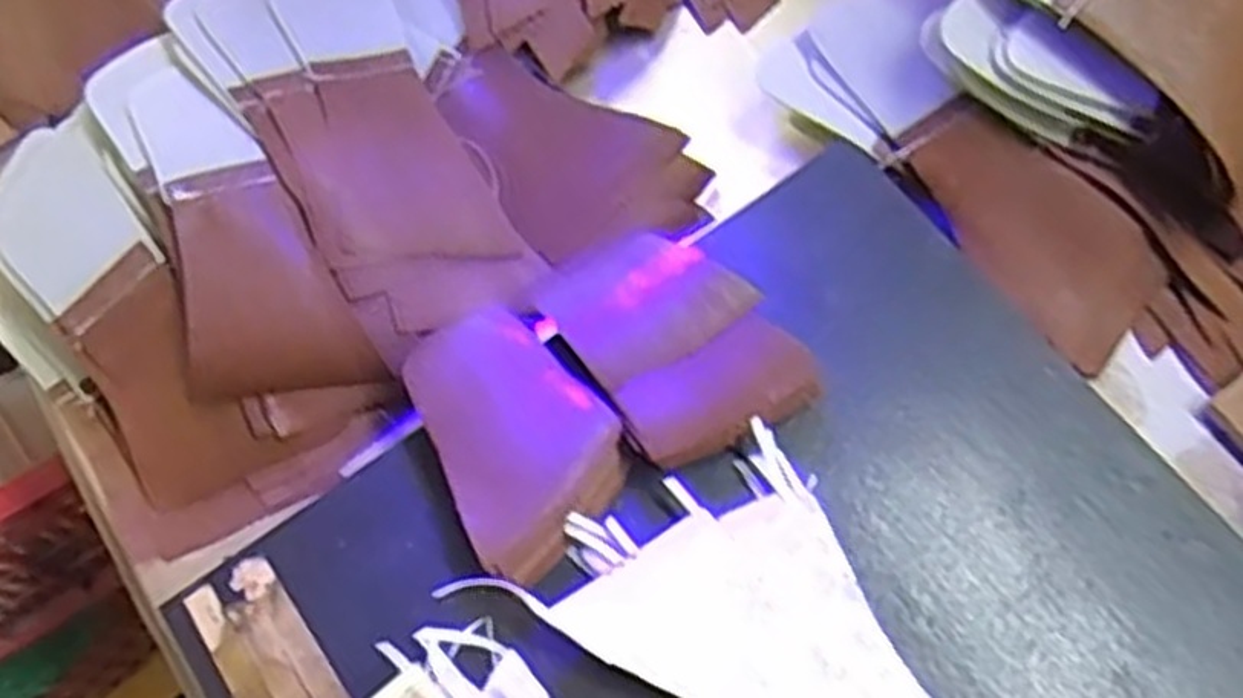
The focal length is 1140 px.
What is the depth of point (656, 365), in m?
0.383
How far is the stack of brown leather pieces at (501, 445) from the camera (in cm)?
38.9
